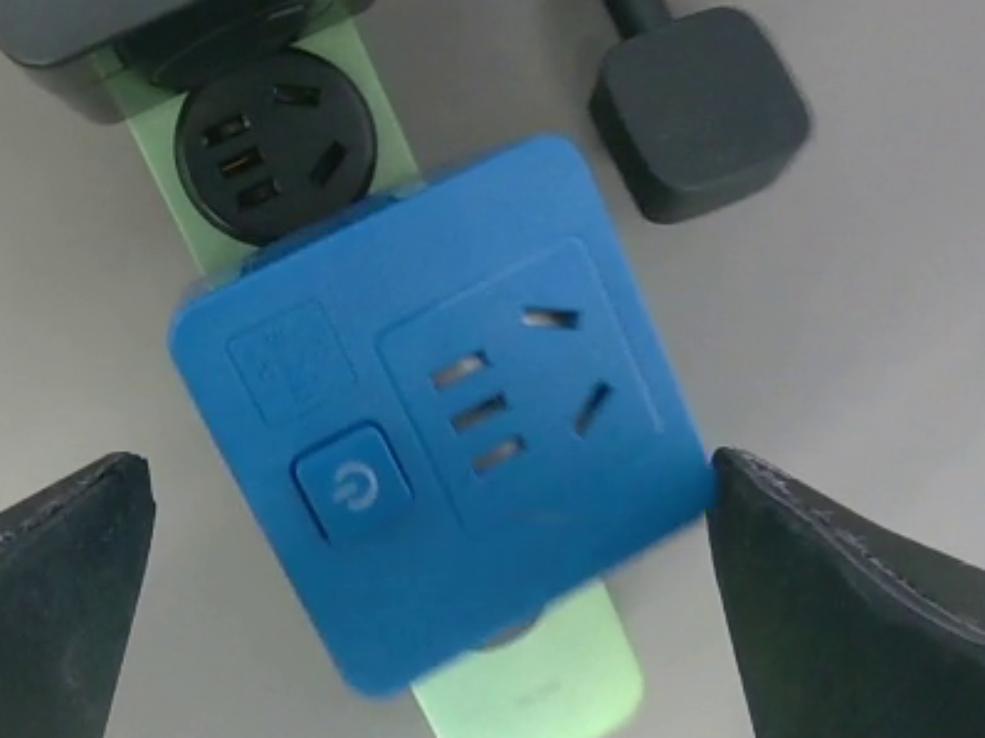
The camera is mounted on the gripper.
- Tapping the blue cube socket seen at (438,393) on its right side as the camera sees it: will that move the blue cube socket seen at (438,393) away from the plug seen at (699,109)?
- yes
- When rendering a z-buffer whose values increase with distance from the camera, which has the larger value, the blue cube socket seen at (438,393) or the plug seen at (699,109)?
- the plug
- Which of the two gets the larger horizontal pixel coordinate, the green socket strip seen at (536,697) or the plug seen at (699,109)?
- the plug
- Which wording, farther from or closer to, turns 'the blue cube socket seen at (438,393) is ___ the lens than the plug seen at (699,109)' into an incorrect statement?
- farther from
